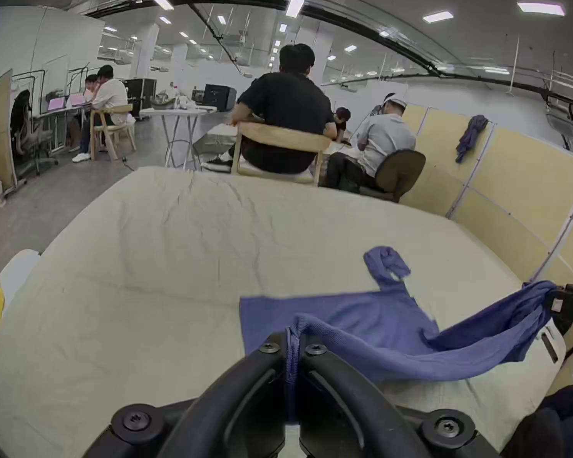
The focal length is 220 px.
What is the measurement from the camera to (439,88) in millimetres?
5475

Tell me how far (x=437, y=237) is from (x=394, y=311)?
2.188 ft

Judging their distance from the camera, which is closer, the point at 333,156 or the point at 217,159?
the point at 217,159

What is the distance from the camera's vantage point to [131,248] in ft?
1.431

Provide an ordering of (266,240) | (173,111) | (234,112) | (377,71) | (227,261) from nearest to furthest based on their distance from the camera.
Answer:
(227,261) → (266,240) → (234,112) → (173,111) → (377,71)

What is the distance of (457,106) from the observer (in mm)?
4866

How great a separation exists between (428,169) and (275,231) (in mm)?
2157

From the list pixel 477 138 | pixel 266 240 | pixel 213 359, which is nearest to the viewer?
pixel 213 359

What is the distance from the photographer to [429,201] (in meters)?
1.935

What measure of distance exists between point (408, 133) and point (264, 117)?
108.5cm

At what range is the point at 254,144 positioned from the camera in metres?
1.156

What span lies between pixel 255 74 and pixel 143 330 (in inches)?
314.03

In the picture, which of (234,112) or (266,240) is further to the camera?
(234,112)

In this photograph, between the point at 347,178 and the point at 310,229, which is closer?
the point at 310,229

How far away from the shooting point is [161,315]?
328 mm

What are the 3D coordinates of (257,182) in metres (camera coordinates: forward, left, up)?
(0.925, 0.127, 0.202)

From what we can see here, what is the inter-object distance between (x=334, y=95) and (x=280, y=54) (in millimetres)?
6564

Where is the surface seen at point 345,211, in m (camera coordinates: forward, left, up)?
(0.869, -0.240, 0.073)

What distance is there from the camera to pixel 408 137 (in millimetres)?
1395

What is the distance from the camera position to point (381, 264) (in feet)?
1.903

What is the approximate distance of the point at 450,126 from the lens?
5.498 ft

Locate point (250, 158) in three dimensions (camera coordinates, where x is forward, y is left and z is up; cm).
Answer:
(123.9, 21.6, 41.3)

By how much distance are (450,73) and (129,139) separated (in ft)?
27.307
